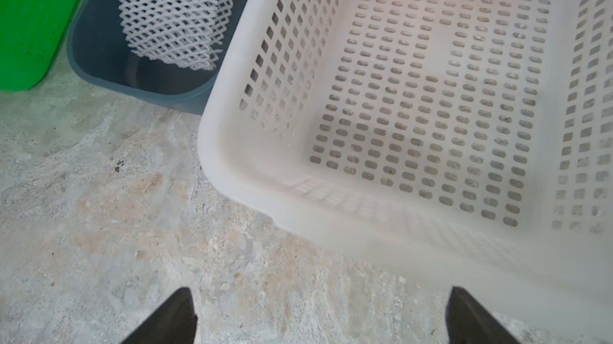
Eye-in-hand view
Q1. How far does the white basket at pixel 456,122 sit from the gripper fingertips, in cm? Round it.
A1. The fingertips are 21 cm from the white basket at pixel 456,122.

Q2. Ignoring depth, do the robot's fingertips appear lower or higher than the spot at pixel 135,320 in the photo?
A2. The robot's fingertips are higher in the photo.

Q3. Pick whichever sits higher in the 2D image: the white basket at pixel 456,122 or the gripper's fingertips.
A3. The white basket at pixel 456,122 is higher in the 2D image.

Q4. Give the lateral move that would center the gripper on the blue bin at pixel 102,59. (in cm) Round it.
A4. Should be 21 cm left.

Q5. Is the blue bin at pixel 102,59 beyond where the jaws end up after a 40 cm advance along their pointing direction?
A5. No.

